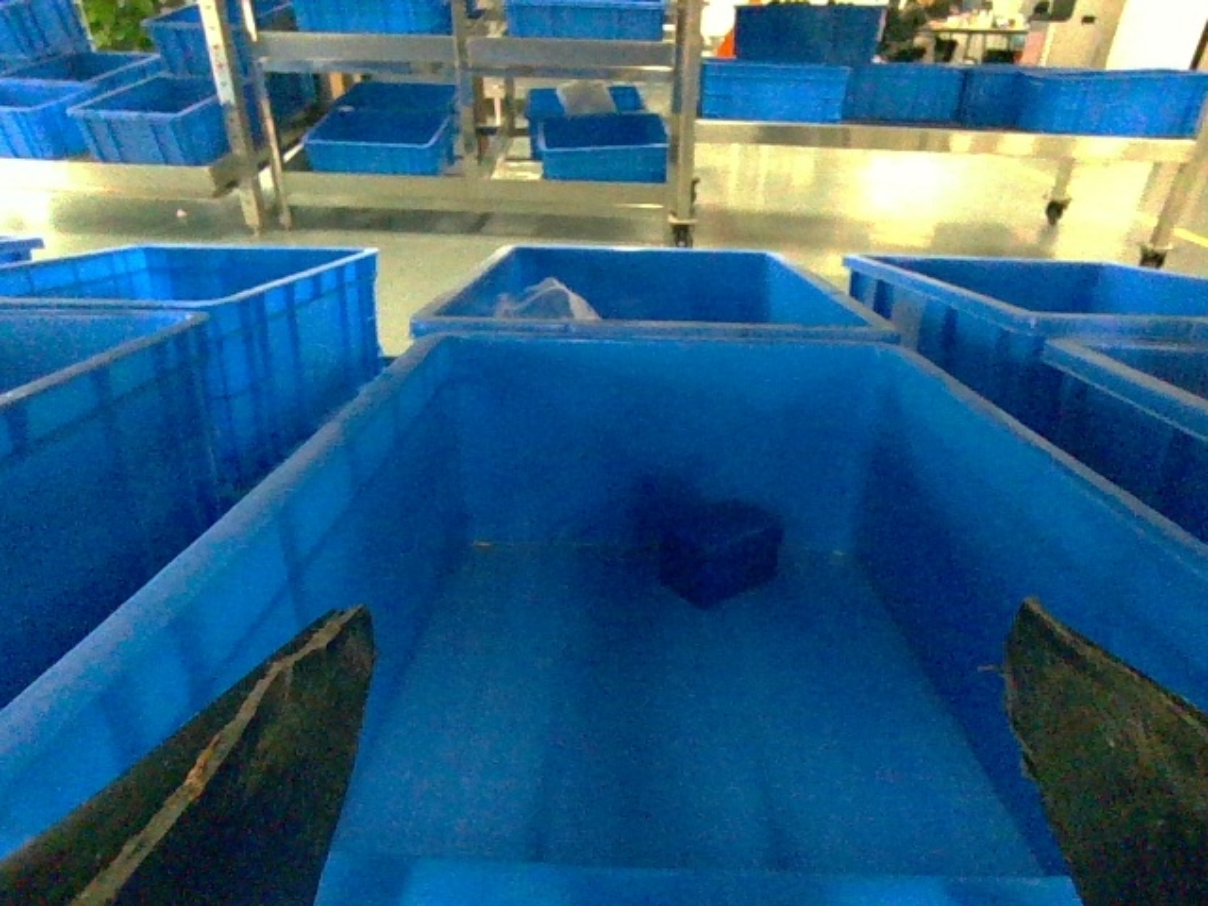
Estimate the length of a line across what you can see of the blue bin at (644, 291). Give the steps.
True span ≈ 33.8 cm
Opposite edges: (456, 290), (843, 294)
Span in pixels = √((843 − 456)² + (294 − 290)²) = 387 px
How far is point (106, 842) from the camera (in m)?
0.061
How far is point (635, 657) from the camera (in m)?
0.444
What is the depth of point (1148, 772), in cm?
7.5
